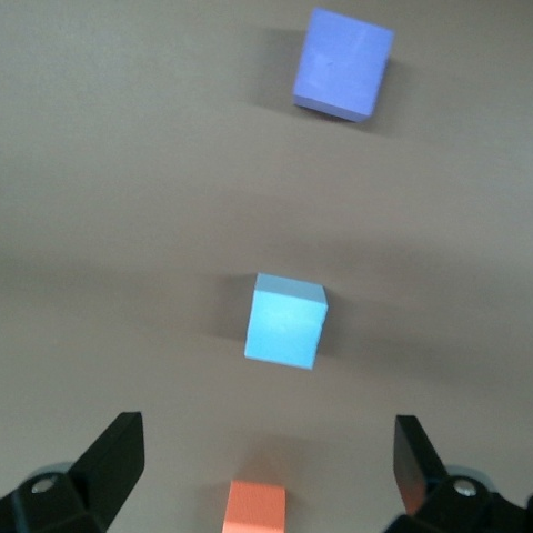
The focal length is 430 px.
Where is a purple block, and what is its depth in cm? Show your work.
Position in the image: (342, 63)
Edge pixels: (301, 55), (382, 78)
Size in the image = sqrt((382 - 301)^2 + (78 - 55)^2) = 84 px
Actual size ≈ 6.1 cm
Depth = focal length * actual size / size in the image = 430 * 6.1 / 84 = 31.2 cm
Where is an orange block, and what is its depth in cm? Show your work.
Position in the image: (254, 506)
Edge pixels: (225, 506), (285, 506)
Size in the image = 285 - 225 = 60 px
Actual size ≈ 6.3 cm
Depth = focal length * actual size / size in the image = 430 * 6.3 / 60 = 45.1 cm
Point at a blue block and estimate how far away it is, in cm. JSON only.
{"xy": [285, 320], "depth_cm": 36.3}
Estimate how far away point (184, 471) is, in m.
0.463
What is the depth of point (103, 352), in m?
0.426
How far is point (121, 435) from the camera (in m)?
0.132
